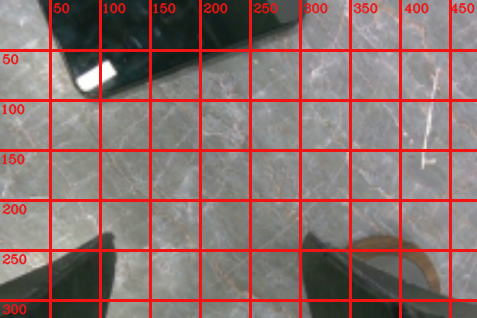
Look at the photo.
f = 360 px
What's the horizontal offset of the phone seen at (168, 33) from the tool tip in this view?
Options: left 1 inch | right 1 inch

left 1 inch

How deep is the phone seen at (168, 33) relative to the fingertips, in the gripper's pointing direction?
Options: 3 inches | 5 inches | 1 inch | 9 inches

5 inches

